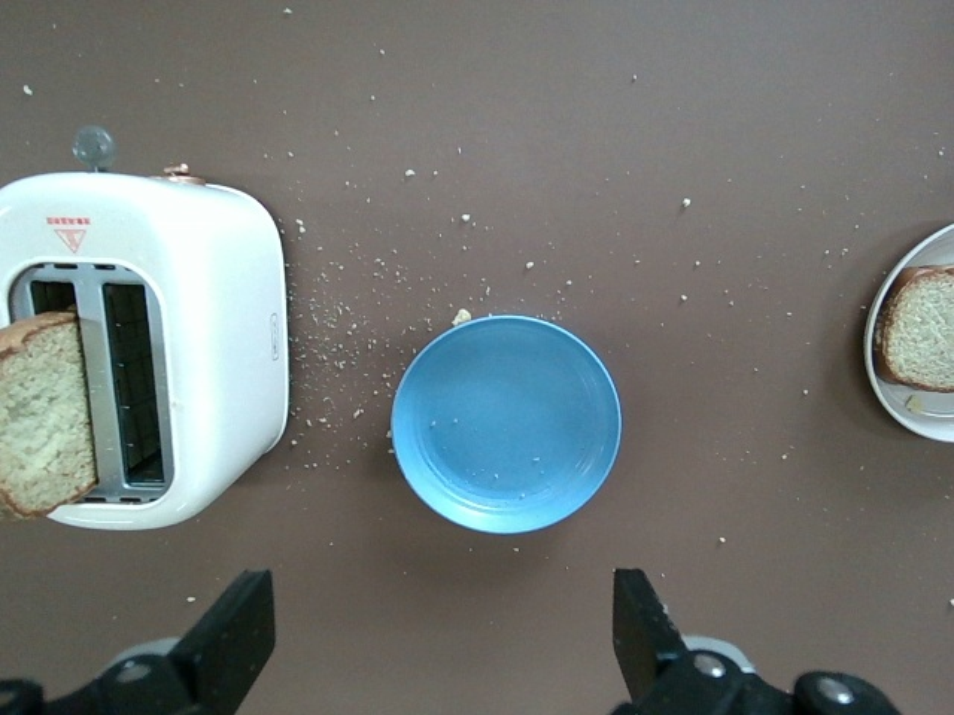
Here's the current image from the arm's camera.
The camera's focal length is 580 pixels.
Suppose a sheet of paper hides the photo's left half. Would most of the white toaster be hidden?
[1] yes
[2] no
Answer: [1]
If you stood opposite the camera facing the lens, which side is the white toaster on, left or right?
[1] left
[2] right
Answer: [2]
